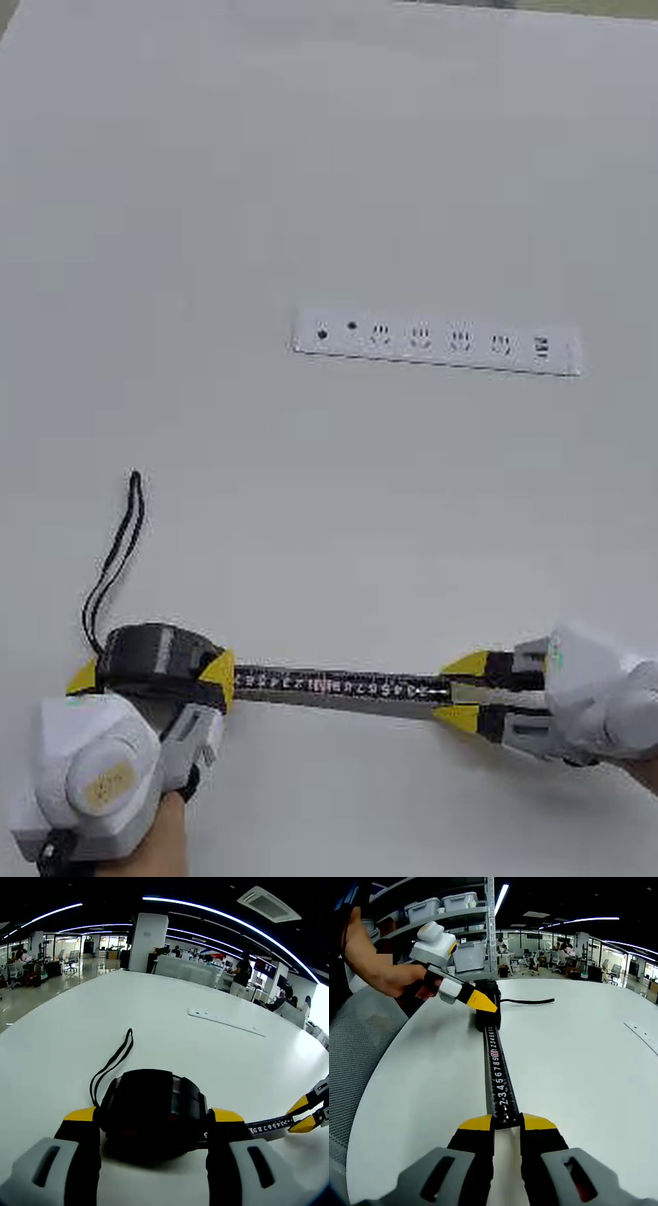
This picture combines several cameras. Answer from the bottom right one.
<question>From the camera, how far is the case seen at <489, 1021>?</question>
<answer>Its depth is about 25.6 centimeters.</answer>
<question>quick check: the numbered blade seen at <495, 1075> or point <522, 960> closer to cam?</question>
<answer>The numbered blade seen at <495, 1075>.</answer>
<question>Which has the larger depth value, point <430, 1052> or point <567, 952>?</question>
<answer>The more distant is point <567, 952>.</answer>
